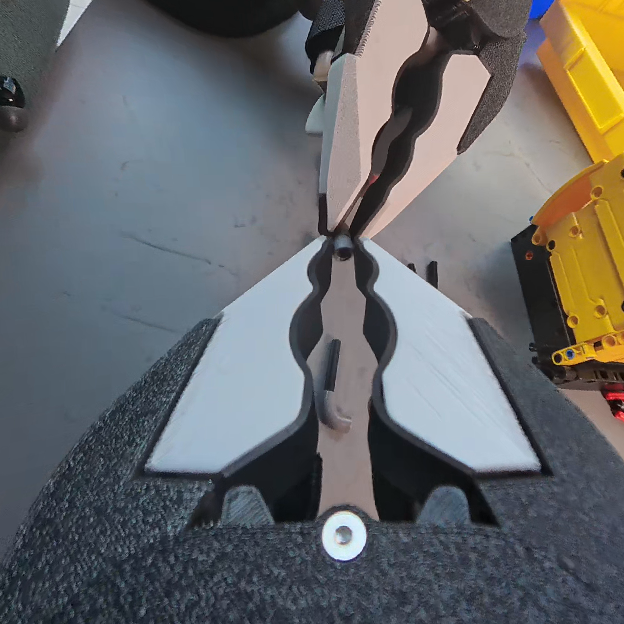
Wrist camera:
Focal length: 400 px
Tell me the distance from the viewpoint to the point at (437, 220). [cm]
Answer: Around 25.4 cm
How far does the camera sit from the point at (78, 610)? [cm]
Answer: Around 5.1 cm
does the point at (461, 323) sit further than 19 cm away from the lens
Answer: No
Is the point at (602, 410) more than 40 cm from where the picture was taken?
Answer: No
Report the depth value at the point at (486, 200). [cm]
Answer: Around 27.6 cm
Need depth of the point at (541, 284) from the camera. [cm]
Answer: Around 23.6 cm
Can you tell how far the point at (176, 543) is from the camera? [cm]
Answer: Around 5.5 cm
